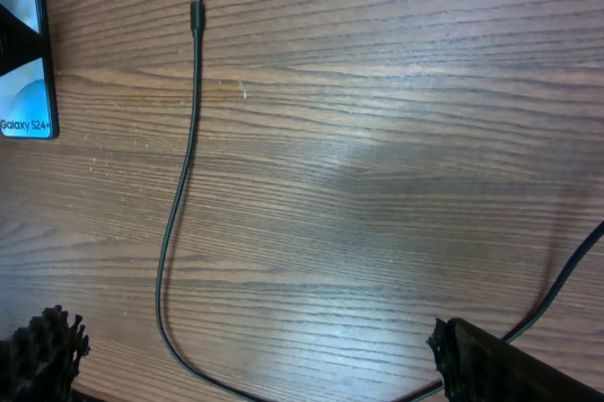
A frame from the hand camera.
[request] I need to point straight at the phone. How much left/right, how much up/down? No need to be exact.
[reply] left by 9 inches and up by 1 inch
